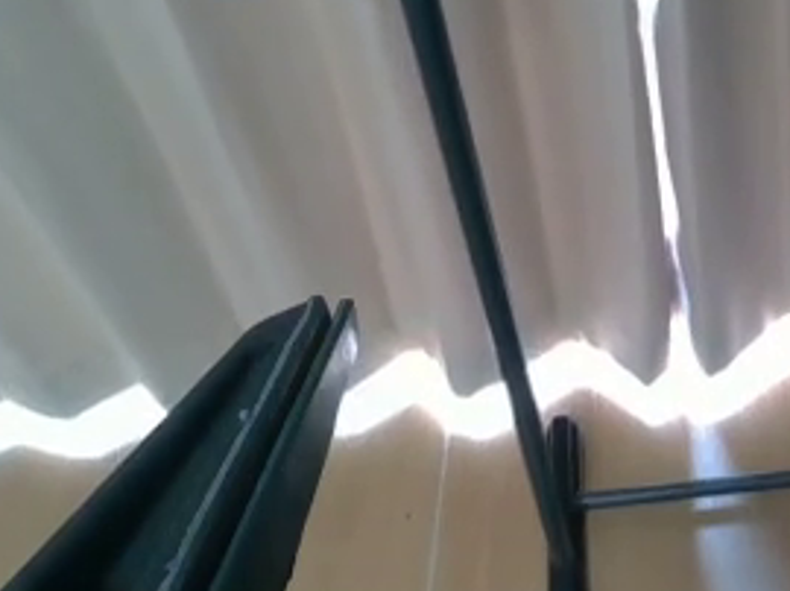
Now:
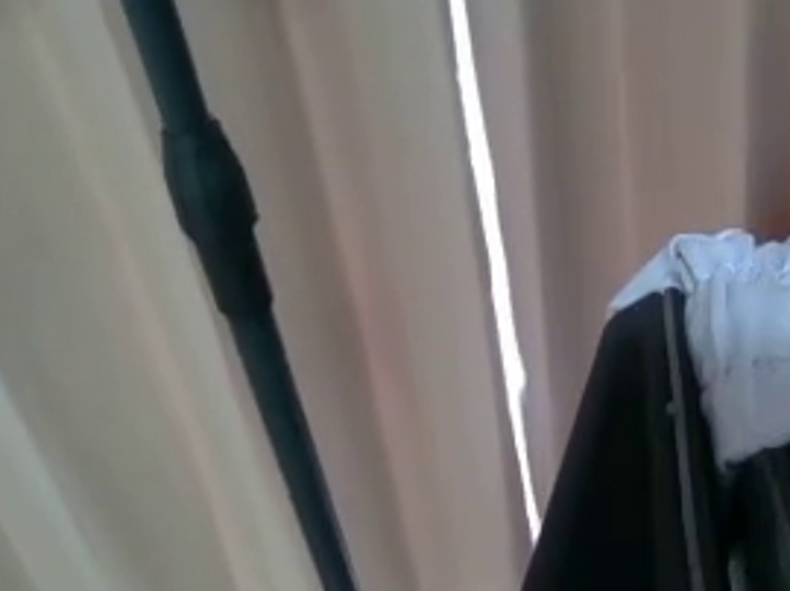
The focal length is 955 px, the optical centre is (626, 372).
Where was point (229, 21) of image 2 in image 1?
out of view
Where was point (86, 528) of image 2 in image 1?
[238, 172]
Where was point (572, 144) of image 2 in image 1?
out of view
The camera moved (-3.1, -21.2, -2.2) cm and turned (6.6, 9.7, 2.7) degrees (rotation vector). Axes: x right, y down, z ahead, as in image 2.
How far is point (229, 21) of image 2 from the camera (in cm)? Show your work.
Match in image 1: out of view, so can't triangulate
Depth by eye ≈ 59.7 cm
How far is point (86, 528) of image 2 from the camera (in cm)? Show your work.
Match in image 1: (238, 172)
Lens distortion: small
Without the rotation = (238, 172) rotated by (-6.6, -9.7, -2.7) degrees = (35, 296)
Disparity in y = 296 − 528 = -232 px
Pixels from centre = 296 − 372 = -76 px
Depth = (focal length × move down − pixels from centre × move ahead) ÷ disparity = (955 × (-21.2) − (-76) × (-2.2)) ÷ (-232) = (-20246 − 167.2) ÷ (-232) = -20413.2 ÷ (-232) = 88.0 cm
